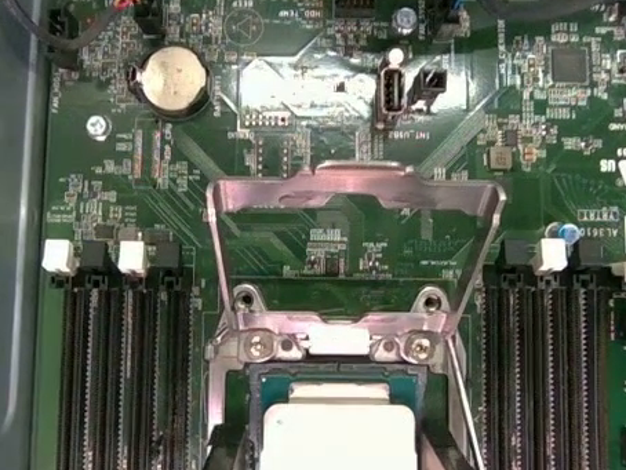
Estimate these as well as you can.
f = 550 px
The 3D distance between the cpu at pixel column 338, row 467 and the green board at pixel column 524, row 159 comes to 105 millimeters.
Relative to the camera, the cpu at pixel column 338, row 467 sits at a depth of 142 millimeters.
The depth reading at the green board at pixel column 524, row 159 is 168 millimeters.
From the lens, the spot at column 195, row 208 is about 165 millimeters away.
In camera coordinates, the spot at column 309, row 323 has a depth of 158 millimeters.
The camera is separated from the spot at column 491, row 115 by 169 millimeters.
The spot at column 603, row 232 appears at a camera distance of 168 millimeters.
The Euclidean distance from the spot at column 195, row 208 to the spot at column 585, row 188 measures 120 millimeters.
